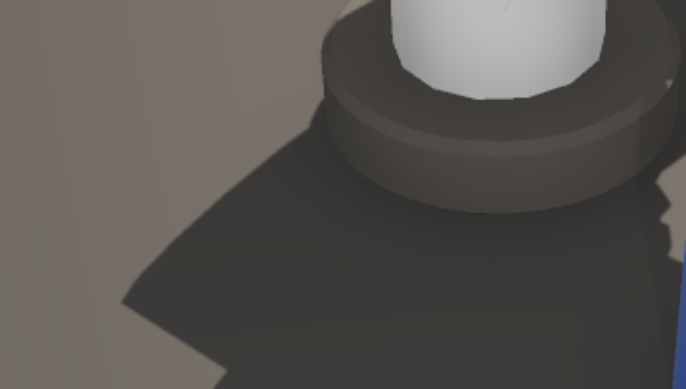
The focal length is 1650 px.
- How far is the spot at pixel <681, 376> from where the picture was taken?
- It's 525 mm away.
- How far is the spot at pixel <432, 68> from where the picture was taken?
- It's 619 mm away.
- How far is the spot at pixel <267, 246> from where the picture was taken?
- It's 615 mm away.
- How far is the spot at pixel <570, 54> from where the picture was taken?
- It's 613 mm away.
